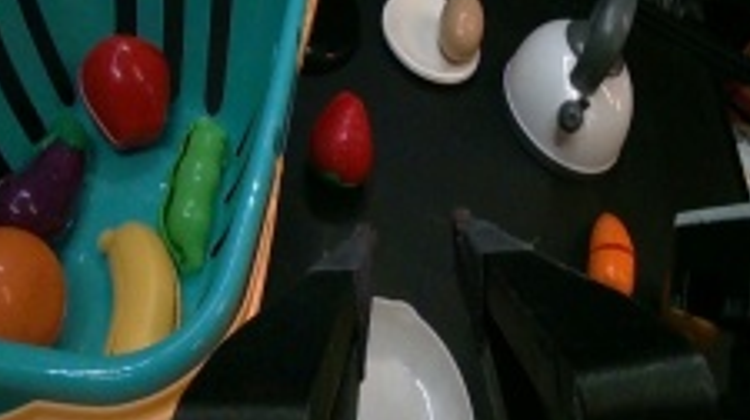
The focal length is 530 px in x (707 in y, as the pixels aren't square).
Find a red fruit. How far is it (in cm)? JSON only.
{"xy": [345, 138], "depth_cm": 37.8}
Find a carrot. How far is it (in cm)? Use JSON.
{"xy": [611, 255], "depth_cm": 41.8}
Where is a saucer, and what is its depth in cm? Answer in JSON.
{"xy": [415, 31], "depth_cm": 52.7}
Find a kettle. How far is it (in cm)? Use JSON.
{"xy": [591, 65], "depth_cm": 46.8}
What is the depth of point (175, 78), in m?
0.37
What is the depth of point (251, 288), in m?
0.20
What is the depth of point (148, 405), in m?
0.18
